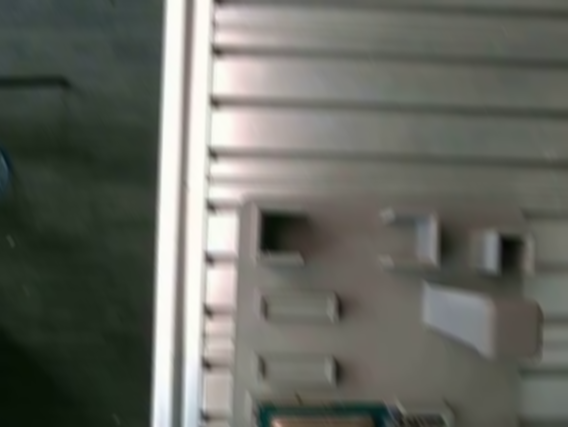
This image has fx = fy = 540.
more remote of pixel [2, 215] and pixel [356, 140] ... Pixel [2, 215].
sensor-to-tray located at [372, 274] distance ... 40.2 centimeters.
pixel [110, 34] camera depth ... 128.9 centimeters.
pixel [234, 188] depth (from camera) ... 41.5 centimeters.
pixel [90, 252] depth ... 124.8 centimeters.
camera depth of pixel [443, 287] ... 36.9 centimeters.
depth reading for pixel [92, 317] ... 123.3 centimeters.
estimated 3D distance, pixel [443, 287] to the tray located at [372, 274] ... 5.6 centimeters.
